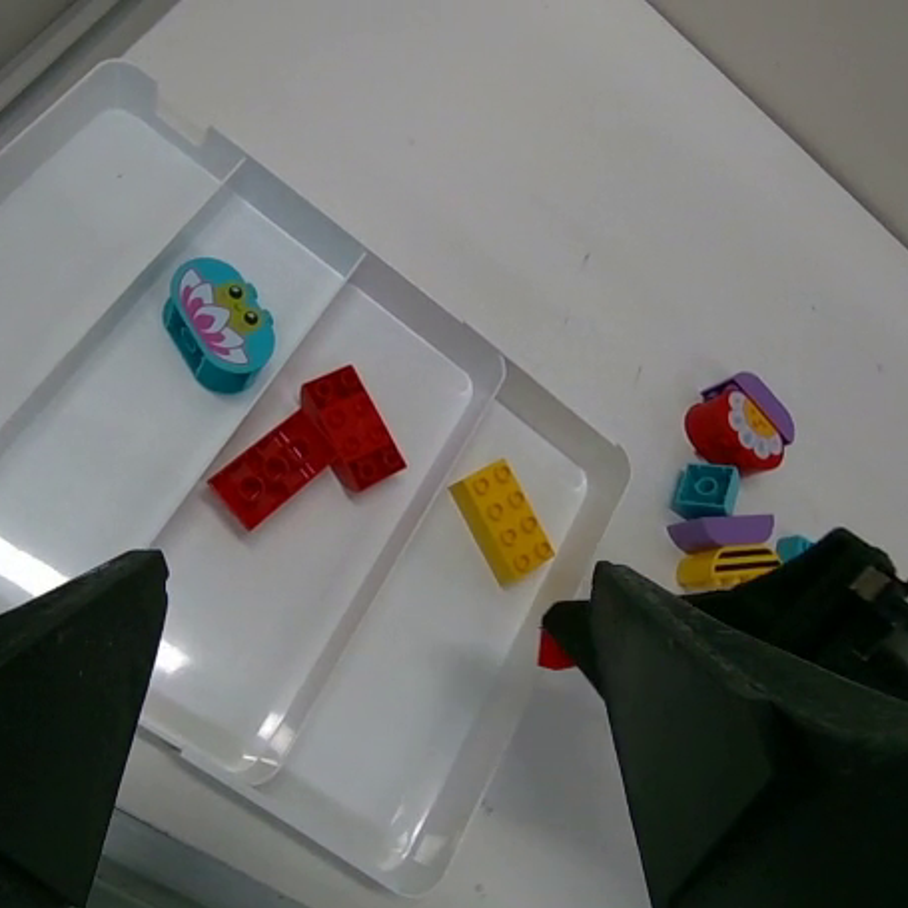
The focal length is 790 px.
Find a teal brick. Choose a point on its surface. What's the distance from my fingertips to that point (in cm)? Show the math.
Where the fingertips would meet: at (373, 574), depth ~ 14.9 cm
Teal brick: at (220, 320), depth ~ 38.3 cm
Forward = object depth - fingertip depth = 38.3 - 14.9 = 23.4 cm
Right of the fingertips ~ -8.4 cm
Down from the fingertips ~ -9.8 cm
Distance = sqrt(forward**2 + right**2 + down**2) = sqrt(23.4**2 + (-8.4)**2 + (-9.8)**2) = 26.7 cm
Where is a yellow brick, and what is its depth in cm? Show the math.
Location: (501, 519)
Edges: (476, 471), (530, 573)
Span in the image = sqrt((530 - 476)**2 + (573 - 471)**2) = 115 px
Physical span ~ 6.4 cm
Distance = focal length * physical span / span in the image = 790 * 6.4 / 115 = 44.0 cm
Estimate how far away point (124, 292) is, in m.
0.381
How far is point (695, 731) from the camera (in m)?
0.095
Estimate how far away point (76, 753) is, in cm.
11.2
